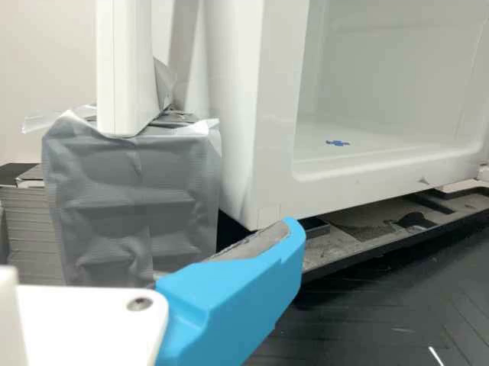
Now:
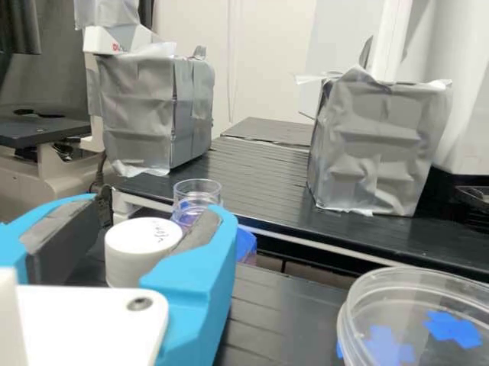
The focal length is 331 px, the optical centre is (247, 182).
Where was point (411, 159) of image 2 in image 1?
[190, 227]
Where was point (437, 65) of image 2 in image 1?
[216, 93]
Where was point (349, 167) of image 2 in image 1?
[107, 252]
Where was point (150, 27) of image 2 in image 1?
out of view
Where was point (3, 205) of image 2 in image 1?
out of view
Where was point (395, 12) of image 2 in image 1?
[110, 30]
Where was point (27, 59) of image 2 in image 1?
out of view
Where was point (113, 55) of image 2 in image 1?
out of view
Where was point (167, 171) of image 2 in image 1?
out of view
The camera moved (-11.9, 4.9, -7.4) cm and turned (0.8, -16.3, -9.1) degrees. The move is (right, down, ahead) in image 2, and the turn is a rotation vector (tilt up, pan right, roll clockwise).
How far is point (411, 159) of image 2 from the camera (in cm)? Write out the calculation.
Match in image 1: (190, 227)
Lens distortion: small
With the camera's turn undone = (190, 227) rotated by (-0.8, 16.3, 9.1) degrees = (278, 229)
Shift in x = 278 − 411 = -133 px
Pixels from centre = 278 − 247 = 31 px
Depth = (focal length × move right − pixels from centre × move ahead) ÷ shift = (331 × (-11.9) − 31 × (-7.4)) ÷ (-133) = (-3938.9 − (-229.4)) ÷ (-133) = -3709.5 ÷ (-133) = 27.9 cm
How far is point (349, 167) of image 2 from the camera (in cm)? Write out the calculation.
Match in image 1: (107, 252)
Lens distortion: small
With the camera's turn undone = (107, 252) rotated by (-0.8, 16.3, 9.1) degrees = (199, 237)
Shift in x = 199 − 349 = -150 px
Pixels from centre = 199 − 247 = -48 px
Depth = (focal length × move right − pixels from centre × move ahead) ÷ shift = (331 × (-11.9) − (-48) × (-7.4)) ÷ (-150) = (-3938.9 − 355.2) ÷ (-150) = -4294.1 ÷ (-150) = 28.6 cm
